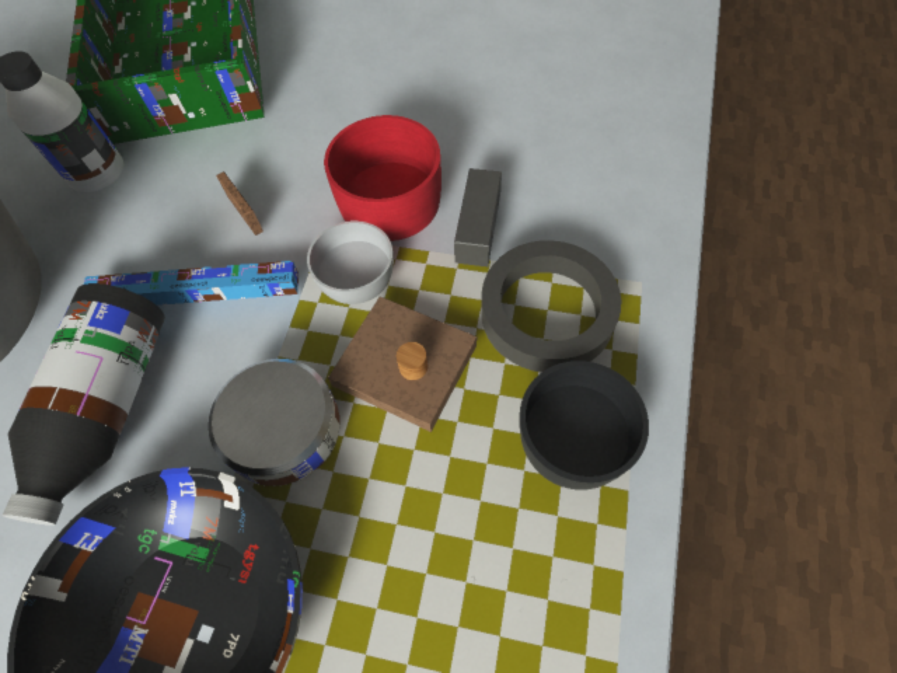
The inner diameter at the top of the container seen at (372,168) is 3.5 in.
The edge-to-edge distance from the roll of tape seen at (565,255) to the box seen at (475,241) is 0.4 in.
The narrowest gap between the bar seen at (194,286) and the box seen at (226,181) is 1.7 in.
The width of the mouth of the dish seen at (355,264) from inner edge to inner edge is 2.5 in.
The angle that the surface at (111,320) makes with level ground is 33 deg.
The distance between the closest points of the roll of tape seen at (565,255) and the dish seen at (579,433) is 0.3 in.
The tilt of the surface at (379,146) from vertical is 3 deg.
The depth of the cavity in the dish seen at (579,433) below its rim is 1.1 in.
